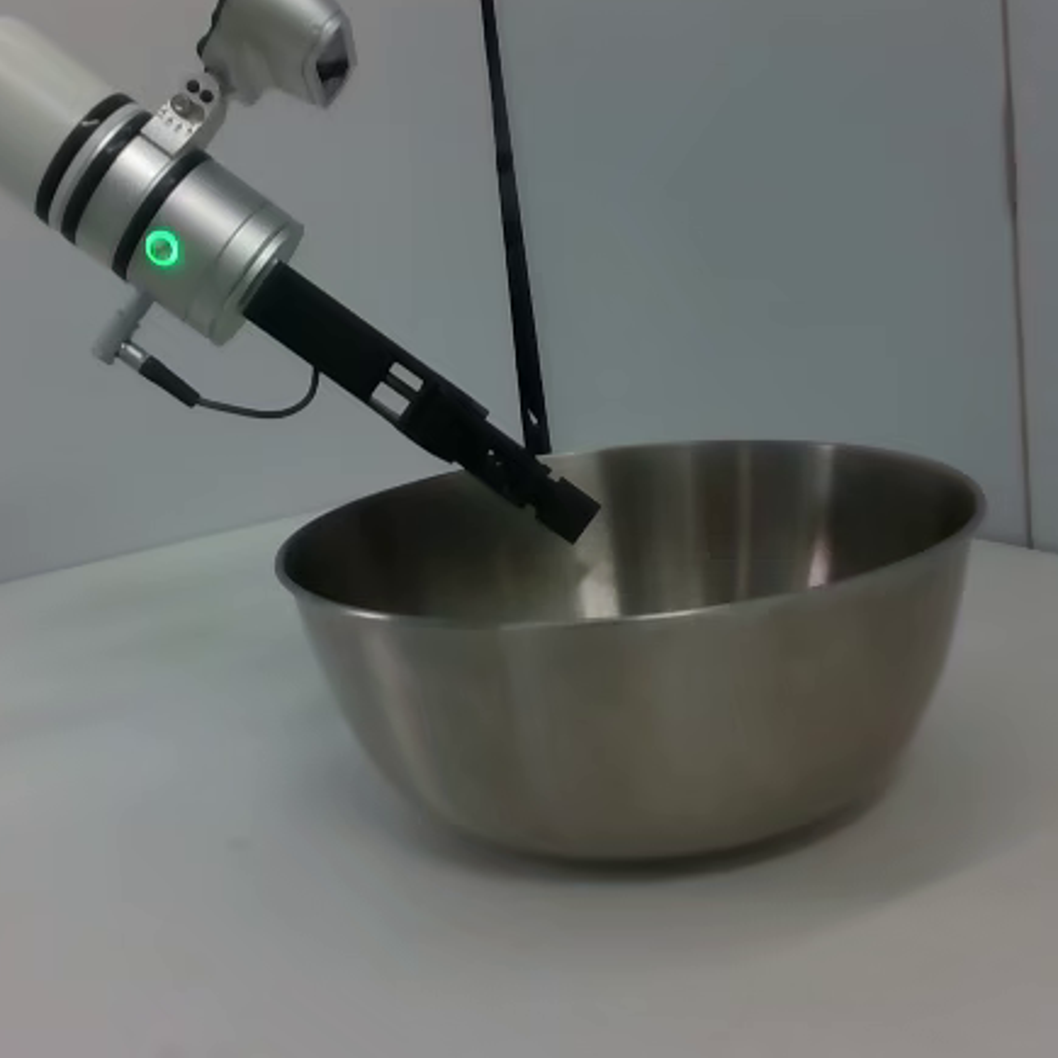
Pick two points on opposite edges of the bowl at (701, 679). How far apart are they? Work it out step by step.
Physical size ≈ 18.9 cm
Opposite edges: (331, 684), (953, 622)
Size in the image = √((953 − 331)² + (684 − 622)²) = 625 px
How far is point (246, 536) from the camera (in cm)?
99.9
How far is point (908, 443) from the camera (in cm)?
76.4
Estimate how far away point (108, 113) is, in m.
0.545
